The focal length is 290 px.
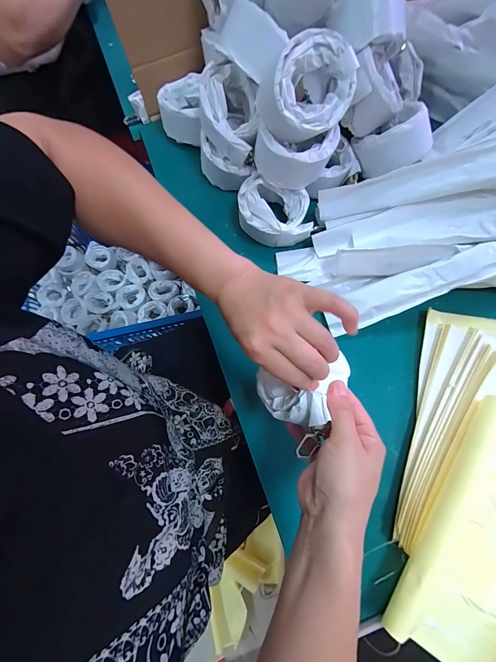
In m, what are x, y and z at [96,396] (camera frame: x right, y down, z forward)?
(-0.117, 0.050, 0.221)

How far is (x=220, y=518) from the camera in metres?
0.41

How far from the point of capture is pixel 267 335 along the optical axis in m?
0.22

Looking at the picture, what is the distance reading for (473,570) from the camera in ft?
1.09

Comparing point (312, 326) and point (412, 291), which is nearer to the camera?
point (312, 326)

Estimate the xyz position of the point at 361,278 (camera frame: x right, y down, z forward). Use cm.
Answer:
(15.3, -7.1, 38.9)

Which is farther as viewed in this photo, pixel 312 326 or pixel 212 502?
pixel 212 502

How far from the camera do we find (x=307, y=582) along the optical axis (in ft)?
0.68

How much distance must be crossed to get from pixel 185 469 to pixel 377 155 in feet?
1.52

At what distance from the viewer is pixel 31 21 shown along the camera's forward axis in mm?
433

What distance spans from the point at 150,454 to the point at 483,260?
0.43m

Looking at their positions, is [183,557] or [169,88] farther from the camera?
[169,88]

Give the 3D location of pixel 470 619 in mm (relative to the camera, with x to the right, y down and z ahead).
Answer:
(243, 314, 314)

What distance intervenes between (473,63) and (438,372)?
438 millimetres

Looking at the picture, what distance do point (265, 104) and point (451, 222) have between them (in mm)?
269

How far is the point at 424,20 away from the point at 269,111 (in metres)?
0.30

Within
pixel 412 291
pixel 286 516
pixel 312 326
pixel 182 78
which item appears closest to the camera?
pixel 312 326

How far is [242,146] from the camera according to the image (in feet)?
1.20

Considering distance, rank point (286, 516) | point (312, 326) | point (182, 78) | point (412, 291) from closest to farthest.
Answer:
point (312, 326) < point (286, 516) < point (412, 291) < point (182, 78)

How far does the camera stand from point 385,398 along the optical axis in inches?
14.91

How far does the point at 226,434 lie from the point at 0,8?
70.0 cm

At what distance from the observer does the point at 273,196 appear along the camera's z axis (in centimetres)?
42.0

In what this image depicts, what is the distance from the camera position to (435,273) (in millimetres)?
356
